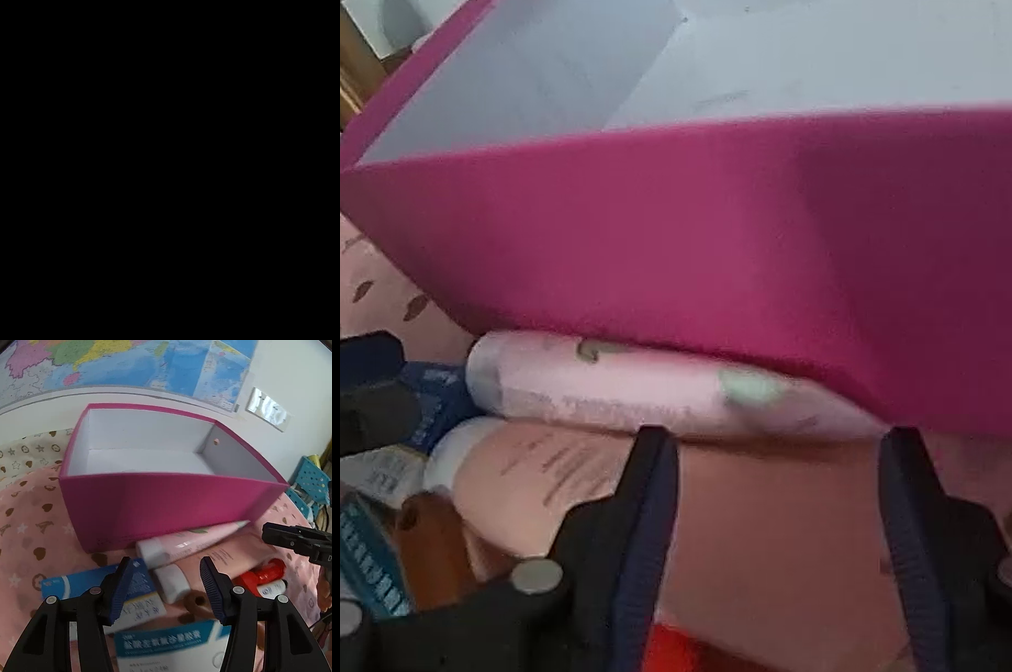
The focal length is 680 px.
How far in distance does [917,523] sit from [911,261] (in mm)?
47

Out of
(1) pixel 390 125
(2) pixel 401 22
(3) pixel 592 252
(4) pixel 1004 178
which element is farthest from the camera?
(2) pixel 401 22

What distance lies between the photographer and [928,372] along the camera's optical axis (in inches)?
5.62

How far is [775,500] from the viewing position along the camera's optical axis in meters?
0.152

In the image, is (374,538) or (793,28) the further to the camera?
(793,28)

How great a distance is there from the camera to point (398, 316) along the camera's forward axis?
0.356 m

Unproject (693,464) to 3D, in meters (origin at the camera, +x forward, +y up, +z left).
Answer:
(0.169, -0.032, -0.004)

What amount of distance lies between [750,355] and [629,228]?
0.050 metres

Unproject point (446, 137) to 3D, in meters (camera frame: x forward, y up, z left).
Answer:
(0.287, 0.088, 0.107)

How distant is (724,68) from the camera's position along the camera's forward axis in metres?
0.336

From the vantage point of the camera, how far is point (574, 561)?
8.6 centimetres

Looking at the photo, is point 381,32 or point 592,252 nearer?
point 592,252

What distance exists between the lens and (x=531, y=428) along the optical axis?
209mm

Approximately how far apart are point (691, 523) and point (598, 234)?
0.233ft

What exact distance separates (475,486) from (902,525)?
14.4 centimetres

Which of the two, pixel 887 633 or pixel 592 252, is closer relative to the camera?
pixel 887 633

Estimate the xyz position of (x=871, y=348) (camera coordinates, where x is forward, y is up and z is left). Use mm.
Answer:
(145, -3, -43)

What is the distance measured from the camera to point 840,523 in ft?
0.464

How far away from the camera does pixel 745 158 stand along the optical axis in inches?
4.30

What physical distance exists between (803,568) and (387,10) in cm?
68.8

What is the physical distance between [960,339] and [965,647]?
0.073 meters

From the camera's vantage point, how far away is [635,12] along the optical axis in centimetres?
36.4

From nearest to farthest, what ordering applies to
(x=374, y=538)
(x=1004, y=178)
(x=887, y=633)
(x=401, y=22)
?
(x=1004, y=178) < (x=887, y=633) < (x=374, y=538) < (x=401, y=22)
